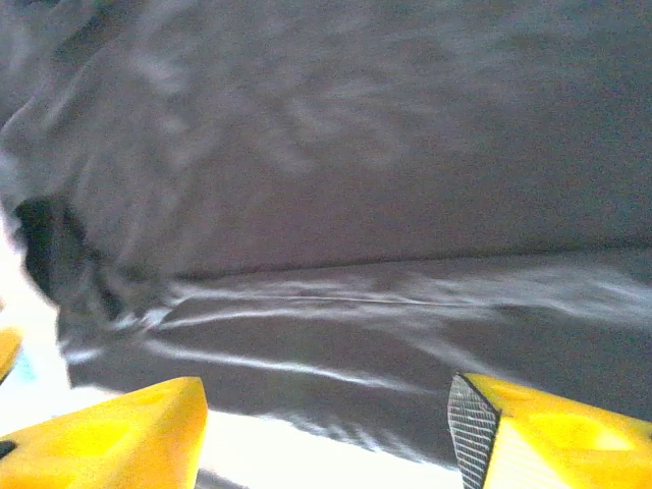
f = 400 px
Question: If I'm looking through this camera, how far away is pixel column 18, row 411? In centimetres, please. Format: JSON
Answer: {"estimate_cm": 65.7}

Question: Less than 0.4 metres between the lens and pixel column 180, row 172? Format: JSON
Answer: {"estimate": true}

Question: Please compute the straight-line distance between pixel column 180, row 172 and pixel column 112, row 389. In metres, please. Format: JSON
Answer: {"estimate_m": 0.341}

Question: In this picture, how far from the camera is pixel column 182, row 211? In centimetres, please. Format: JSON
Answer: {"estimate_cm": 29.9}

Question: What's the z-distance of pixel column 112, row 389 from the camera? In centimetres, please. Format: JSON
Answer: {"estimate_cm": 48.7}

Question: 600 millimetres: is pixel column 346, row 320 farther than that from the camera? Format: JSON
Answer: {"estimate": false}

